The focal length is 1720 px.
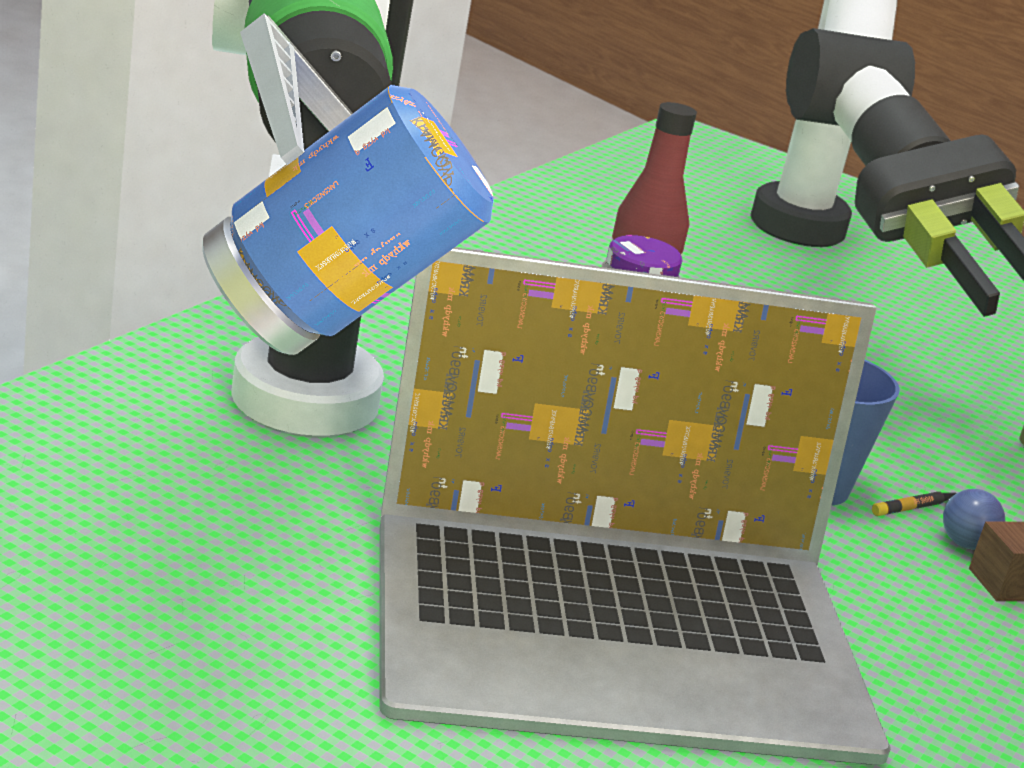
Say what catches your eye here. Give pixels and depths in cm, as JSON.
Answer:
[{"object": "jar", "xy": [348, 221], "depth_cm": 68.2}, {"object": "ball", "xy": [970, 515], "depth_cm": 126.5}]

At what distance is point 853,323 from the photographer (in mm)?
1158

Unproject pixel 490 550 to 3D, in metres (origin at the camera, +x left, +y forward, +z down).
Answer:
(0.014, 1.149, 0.111)

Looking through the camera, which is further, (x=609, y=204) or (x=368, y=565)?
(x=609, y=204)

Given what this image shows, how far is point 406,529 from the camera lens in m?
1.156

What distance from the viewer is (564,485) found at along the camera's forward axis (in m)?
1.174

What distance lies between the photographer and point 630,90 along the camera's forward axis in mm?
4586

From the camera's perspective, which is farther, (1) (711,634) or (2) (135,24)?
(2) (135,24)

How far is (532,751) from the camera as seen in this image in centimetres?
99.2

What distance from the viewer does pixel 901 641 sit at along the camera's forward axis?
1162 millimetres

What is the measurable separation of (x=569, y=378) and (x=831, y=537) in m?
0.259

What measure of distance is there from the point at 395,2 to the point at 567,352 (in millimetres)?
254

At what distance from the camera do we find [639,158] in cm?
195.3

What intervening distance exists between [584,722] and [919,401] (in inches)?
24.38

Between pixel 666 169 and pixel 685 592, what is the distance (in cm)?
38.2

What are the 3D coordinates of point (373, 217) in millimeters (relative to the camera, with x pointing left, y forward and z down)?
(55, 681, -66)

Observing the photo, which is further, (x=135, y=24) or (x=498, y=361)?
(x=135, y=24)

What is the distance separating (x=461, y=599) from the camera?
109.2 centimetres
